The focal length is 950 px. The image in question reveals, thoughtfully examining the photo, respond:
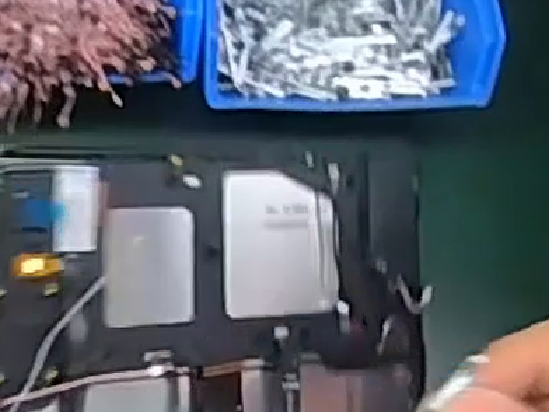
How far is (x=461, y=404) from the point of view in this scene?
24.4 cm

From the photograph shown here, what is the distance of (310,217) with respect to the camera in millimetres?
290

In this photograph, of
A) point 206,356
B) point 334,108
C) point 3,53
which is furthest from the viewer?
point 334,108

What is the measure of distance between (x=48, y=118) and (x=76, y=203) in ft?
0.475

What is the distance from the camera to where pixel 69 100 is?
37.5 cm

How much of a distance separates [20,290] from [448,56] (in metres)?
0.254

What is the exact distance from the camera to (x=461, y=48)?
0.423 metres

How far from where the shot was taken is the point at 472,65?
416 millimetres

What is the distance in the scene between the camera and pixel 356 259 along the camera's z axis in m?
0.302

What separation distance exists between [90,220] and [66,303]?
2.2 centimetres

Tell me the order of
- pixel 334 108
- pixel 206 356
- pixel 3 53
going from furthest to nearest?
pixel 334 108 > pixel 3 53 > pixel 206 356

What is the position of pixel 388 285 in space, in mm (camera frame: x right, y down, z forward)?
(35, 24, 306)

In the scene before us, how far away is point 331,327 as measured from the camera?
296 mm

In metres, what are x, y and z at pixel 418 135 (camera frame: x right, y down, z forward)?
(0.070, -0.035, 0.481)

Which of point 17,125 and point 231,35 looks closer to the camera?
point 17,125

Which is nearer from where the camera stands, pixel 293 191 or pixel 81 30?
pixel 293 191

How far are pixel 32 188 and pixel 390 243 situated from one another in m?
0.122

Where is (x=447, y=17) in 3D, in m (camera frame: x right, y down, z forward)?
(0.076, -0.084, 0.430)

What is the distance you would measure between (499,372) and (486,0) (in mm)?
203

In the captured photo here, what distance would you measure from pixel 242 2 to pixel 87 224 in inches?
8.50

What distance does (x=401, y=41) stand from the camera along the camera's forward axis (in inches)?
17.05

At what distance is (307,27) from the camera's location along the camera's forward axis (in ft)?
1.419
